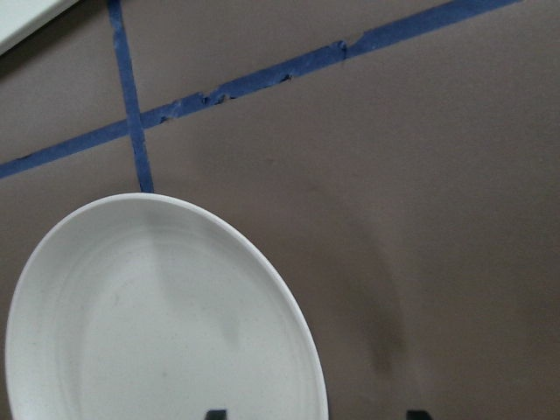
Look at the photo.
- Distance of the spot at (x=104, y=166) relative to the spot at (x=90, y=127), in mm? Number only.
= 27
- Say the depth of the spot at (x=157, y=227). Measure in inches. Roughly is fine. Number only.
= 9
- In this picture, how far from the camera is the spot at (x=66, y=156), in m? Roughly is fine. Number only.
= 0.26
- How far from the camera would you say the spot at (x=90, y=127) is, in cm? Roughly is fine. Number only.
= 25
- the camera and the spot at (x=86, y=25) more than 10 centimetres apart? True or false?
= True
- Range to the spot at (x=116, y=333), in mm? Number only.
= 244
